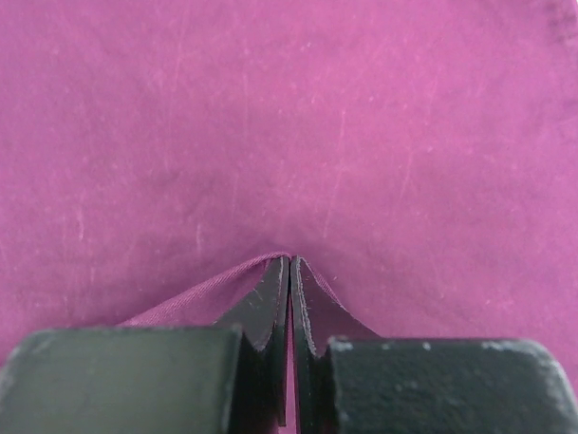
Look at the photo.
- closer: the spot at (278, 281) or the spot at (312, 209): The spot at (278, 281)
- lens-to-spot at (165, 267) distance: 18.0 cm
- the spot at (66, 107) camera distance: 16.8 cm
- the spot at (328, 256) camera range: 18.5 cm
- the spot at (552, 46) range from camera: 18.1 cm
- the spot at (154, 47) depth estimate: 16.8 cm
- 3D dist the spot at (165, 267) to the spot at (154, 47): 10.1 cm
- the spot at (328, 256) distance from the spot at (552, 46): 15.1 cm
